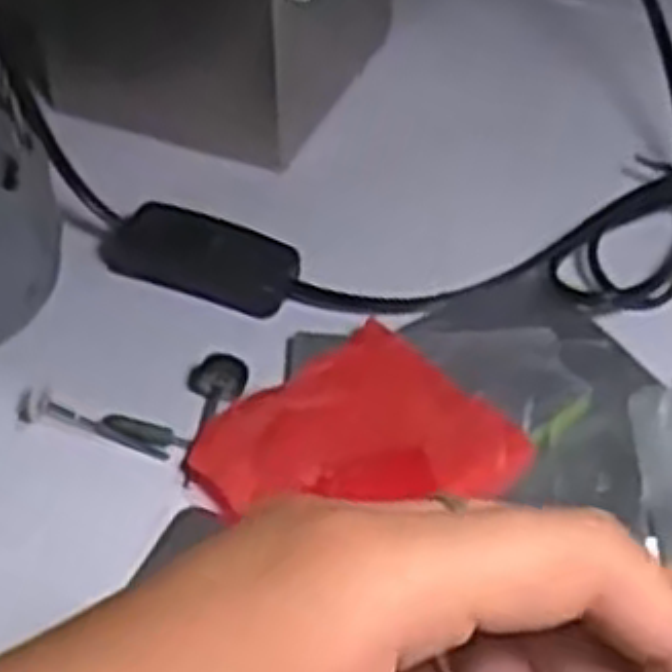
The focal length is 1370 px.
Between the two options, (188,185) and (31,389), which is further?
(188,185)

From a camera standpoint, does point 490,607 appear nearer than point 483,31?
Yes

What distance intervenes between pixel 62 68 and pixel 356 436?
0.659ft

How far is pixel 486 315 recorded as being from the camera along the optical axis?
44.1cm

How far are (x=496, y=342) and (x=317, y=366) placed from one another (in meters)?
0.056

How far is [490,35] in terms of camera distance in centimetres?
55.6

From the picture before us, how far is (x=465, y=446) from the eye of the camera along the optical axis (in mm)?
396

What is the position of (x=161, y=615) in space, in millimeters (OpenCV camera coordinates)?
(-30, 49, 234)

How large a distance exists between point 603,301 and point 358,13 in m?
0.154

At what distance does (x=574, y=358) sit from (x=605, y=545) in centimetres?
17.9

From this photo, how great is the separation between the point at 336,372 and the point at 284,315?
3.5 centimetres

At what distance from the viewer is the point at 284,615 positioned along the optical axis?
22.7cm

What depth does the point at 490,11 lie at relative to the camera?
569mm

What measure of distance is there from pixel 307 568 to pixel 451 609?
0.087 feet

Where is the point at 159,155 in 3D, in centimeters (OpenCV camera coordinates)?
(-6.5, -6.5, 50.7)

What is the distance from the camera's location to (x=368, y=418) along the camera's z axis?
1.335 feet

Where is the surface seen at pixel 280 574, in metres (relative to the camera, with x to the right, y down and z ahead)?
(-0.010, 0.041, 0.232)

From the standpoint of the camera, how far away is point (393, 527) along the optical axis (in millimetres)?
237

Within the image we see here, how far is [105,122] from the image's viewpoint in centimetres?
52.0

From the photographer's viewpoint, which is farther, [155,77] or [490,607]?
[155,77]

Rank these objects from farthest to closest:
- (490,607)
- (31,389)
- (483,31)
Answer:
1. (483,31)
2. (31,389)
3. (490,607)

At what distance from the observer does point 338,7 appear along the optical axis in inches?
19.52

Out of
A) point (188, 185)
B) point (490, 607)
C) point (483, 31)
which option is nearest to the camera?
point (490, 607)
